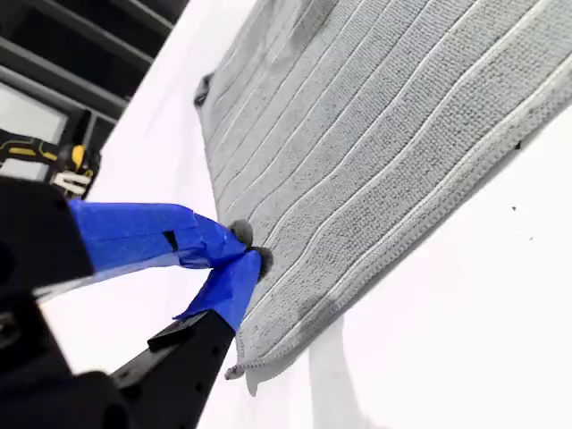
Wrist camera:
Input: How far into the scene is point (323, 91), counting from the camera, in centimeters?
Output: 21.8 centimeters
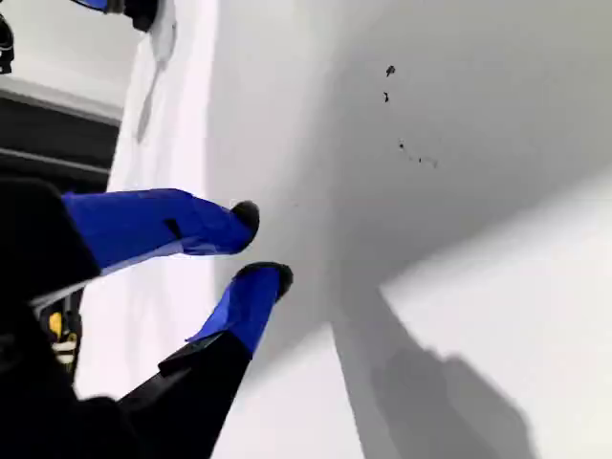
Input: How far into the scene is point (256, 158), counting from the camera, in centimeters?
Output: 22.9 centimeters
